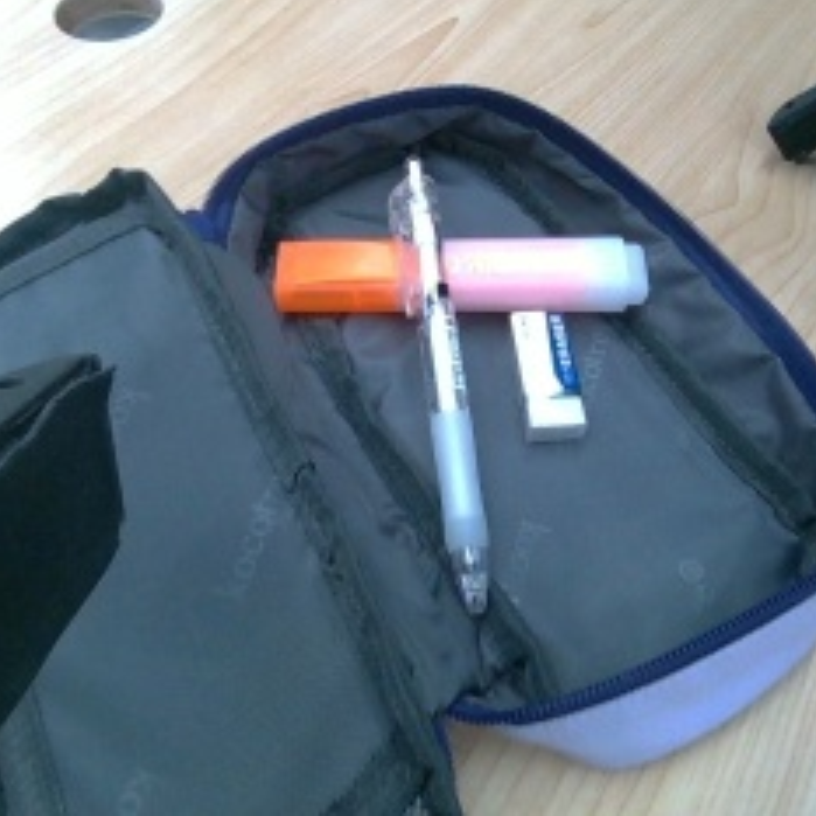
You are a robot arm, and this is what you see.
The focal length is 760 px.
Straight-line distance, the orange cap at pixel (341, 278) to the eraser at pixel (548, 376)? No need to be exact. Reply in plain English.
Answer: Approximately 7 centimetres.
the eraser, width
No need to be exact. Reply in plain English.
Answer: I'd say 2 centimetres.
